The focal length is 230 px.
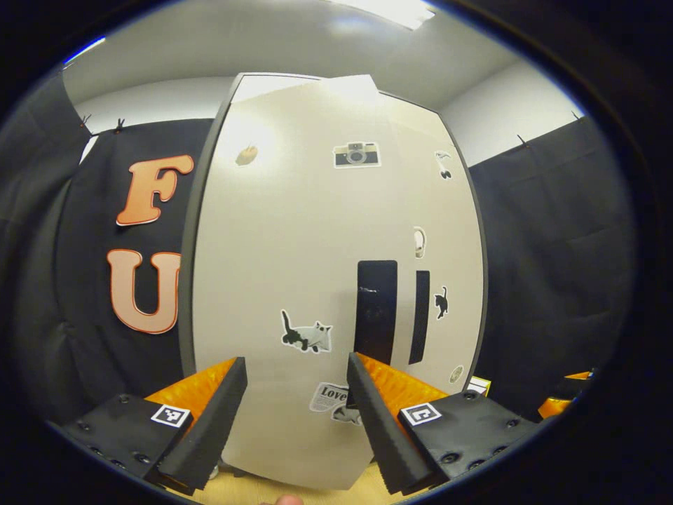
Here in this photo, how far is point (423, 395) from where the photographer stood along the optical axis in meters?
0.091

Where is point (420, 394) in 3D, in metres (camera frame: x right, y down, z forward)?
(0.050, 0.084, 0.092)

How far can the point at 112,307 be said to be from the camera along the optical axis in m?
0.531

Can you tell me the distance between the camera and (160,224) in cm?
66.7

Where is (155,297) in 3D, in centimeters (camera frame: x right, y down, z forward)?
(-66.6, 19.3, 62.5)

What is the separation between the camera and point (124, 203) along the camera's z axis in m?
0.599

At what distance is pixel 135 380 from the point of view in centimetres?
52.1

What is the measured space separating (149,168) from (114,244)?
41.2 centimetres

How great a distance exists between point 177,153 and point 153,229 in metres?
0.421

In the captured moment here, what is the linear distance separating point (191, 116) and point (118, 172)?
1.658ft

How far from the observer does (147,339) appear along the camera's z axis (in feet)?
1.913

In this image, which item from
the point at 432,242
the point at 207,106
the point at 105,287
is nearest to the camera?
the point at 432,242

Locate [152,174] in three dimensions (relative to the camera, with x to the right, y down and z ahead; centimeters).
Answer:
(-76.8, -39.9, 66.8)

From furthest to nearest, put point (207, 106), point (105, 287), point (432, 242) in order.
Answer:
point (207, 106) > point (105, 287) > point (432, 242)

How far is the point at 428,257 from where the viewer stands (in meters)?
0.341

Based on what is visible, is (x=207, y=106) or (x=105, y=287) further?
(x=207, y=106)

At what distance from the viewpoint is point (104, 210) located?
55.0 centimetres

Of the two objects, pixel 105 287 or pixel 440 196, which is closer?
pixel 440 196

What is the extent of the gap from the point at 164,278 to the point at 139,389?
66.6cm

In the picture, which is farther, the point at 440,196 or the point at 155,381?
the point at 155,381

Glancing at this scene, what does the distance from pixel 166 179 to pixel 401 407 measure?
1.054 m

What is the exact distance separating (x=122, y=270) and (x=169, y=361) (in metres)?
0.465

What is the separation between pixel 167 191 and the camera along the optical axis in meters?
0.694
